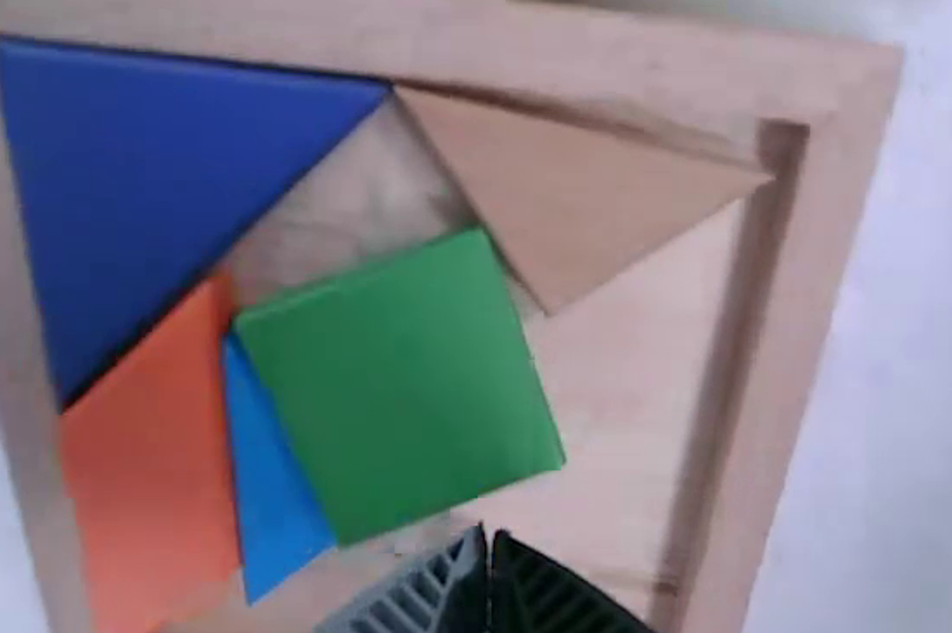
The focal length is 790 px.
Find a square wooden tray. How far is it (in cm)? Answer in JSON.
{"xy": [809, 312], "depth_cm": 10.8}
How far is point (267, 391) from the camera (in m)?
0.112
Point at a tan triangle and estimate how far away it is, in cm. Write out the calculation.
Pixel: (575, 192)
Endpoints: (543, 311), (586, 127)
Size in pixels = √((586 − 543)² + (311 − 127)²) = 189 px
Actual size ≈ 2.4 cm
Distance = focal length × actual size / size in pixels = 790 × 2.4 / 189 = 10.0 cm
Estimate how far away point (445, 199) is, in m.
0.106
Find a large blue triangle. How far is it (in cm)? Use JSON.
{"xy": [154, 192], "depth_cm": 10.1}
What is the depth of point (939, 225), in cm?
10.8
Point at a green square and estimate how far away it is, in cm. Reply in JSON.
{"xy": [405, 379], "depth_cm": 10.9}
